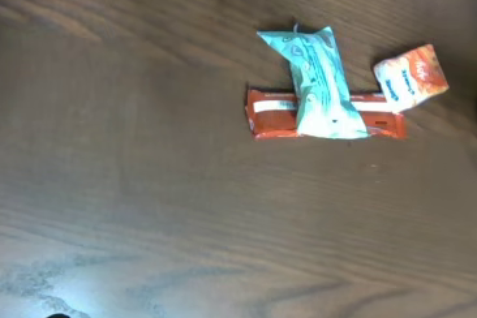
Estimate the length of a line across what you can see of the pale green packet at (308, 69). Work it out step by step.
Actual size ≈ 10.4 cm
Opposite edges: (295, 31), (332, 137)
Size in pixels = √((332 - 295)² + (137 - 31)²) = 112 px
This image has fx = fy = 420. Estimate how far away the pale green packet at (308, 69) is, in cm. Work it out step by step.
Distance from the camera = focal length · actual size / size in pixels = 420 · 10.4 / 112 = 39.0 cm
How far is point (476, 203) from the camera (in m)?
0.506
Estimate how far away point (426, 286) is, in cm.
48.4
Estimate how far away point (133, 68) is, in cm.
38.1
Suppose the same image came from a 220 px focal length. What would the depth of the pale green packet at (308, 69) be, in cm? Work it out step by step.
Distance from the camera = focal length · actual size / size in pixels = 220 · 10.4 / 112 = 20.4 cm
